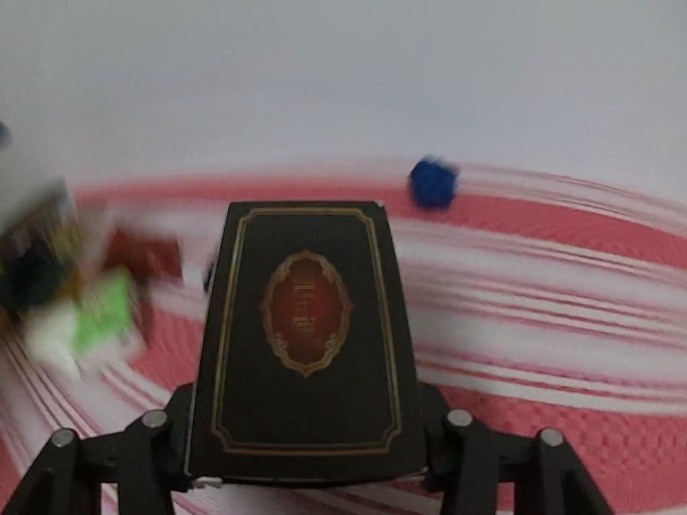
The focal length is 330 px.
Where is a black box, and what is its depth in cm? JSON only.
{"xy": [307, 380], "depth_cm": 8.6}
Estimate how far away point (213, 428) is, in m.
0.077
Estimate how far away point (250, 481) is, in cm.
6.9
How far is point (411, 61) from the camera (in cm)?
24.3
